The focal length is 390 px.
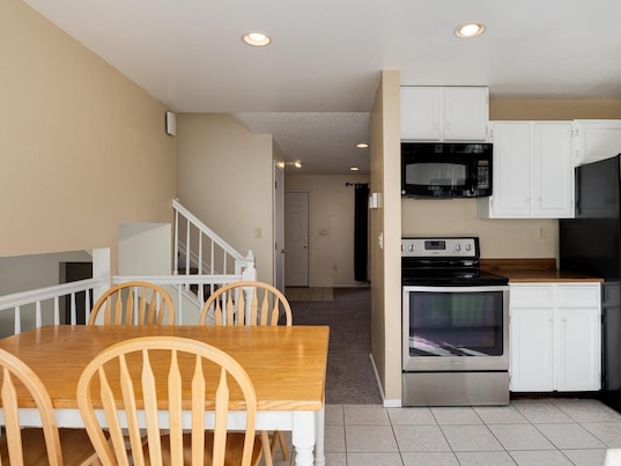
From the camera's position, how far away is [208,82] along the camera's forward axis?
293cm

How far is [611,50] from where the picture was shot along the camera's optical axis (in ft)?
7.53

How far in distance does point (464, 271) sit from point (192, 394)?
2.41 meters

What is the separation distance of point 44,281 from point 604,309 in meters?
4.87

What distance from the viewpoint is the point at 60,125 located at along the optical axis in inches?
88.6

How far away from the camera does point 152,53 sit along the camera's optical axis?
2462mm

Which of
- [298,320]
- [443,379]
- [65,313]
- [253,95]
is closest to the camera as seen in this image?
[443,379]

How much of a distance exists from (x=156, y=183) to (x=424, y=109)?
7.58ft

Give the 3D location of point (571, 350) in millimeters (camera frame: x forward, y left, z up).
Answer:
(2679, -1866, -842)

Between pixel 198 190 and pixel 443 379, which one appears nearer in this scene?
pixel 443 379

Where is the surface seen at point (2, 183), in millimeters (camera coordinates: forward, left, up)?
(1866, 1425, 230)

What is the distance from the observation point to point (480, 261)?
3242mm

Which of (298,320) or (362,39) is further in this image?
(298,320)

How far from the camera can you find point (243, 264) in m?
3.52

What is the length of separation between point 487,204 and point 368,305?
3.49 meters

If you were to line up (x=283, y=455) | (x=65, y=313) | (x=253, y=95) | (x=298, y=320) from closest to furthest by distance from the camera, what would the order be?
1. (x=283, y=455)
2. (x=253, y=95)
3. (x=65, y=313)
4. (x=298, y=320)

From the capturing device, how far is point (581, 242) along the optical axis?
9.52 ft

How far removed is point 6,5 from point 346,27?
1613 millimetres

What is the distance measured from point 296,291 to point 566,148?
5.36 metres

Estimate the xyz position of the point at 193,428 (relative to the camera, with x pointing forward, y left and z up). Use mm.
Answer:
(1101, 326, -549)

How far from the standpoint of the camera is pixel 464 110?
2887 mm

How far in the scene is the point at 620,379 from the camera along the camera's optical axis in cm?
246

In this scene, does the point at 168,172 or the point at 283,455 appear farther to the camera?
the point at 168,172
